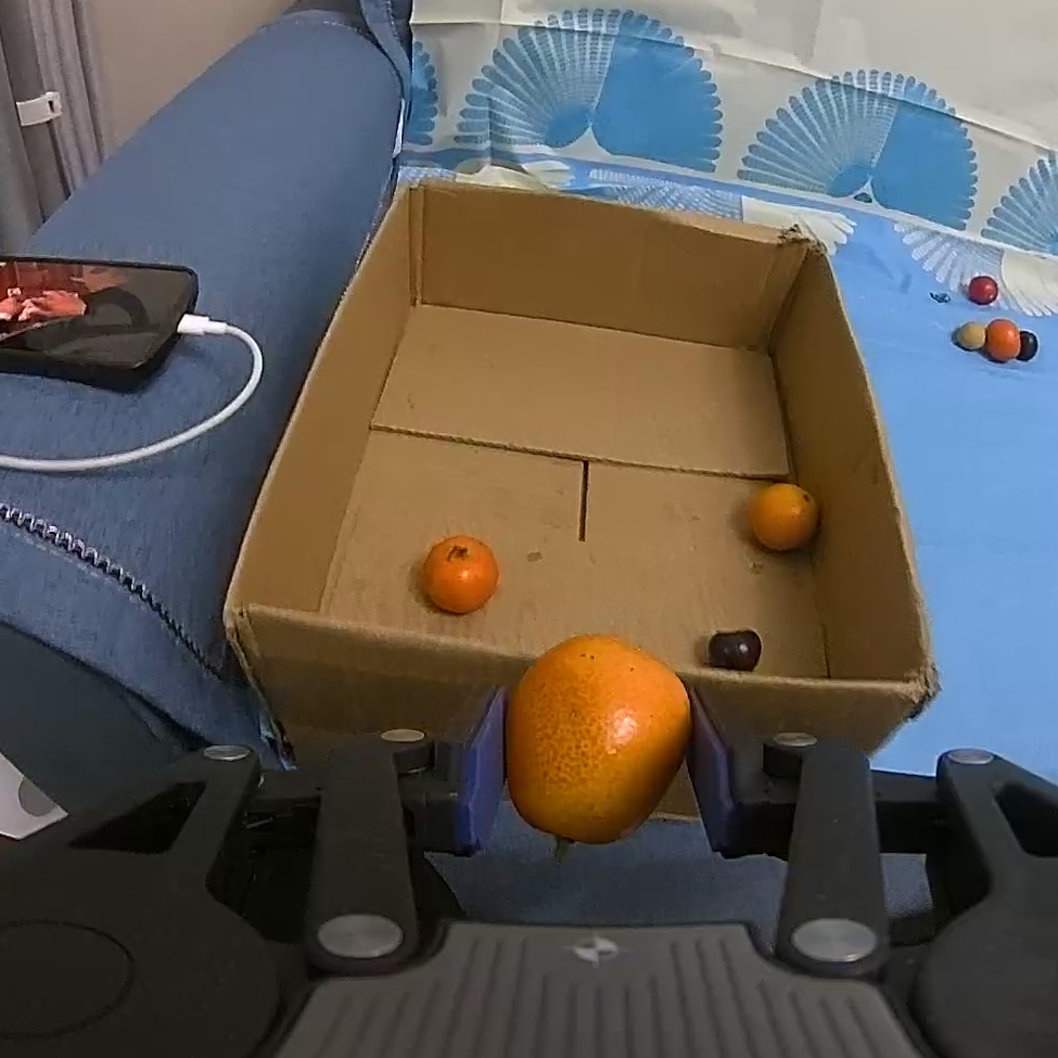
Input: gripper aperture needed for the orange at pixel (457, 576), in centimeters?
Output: 4 cm
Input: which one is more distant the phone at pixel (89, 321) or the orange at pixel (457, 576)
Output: the orange
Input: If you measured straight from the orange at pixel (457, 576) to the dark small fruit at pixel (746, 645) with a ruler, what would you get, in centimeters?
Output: 15 cm
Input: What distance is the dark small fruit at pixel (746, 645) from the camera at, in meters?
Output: 0.40 m
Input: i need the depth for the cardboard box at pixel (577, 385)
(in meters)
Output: 0.54 m
